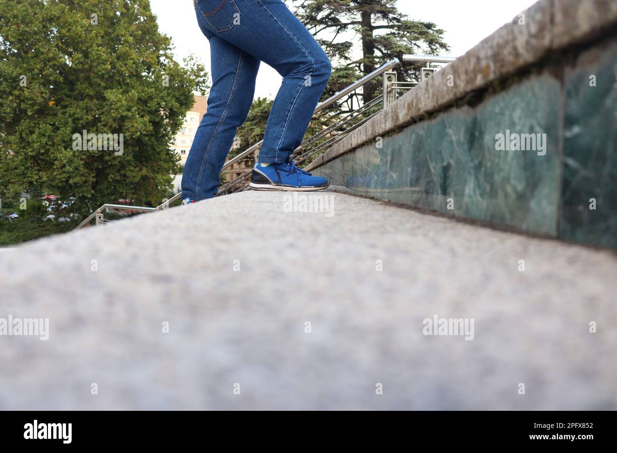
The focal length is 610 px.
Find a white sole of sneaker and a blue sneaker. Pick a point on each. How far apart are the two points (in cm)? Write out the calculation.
White sole of sneaker: at (284, 187), depth ≈ 217.8 cm
Blue sneaker: at (285, 178), depth ≈ 217.9 cm
Offset in the image plane ≈ 3.3 cm
Depth offset = 217.9 - 217.8 = 0.1 cm
Distance = √(offset in the image plane² + depth offset²) = √(3.3² + 0.1²) = 3.3 cm
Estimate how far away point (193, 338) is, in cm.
90.2
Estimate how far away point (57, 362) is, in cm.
87.1
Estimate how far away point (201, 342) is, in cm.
89.6
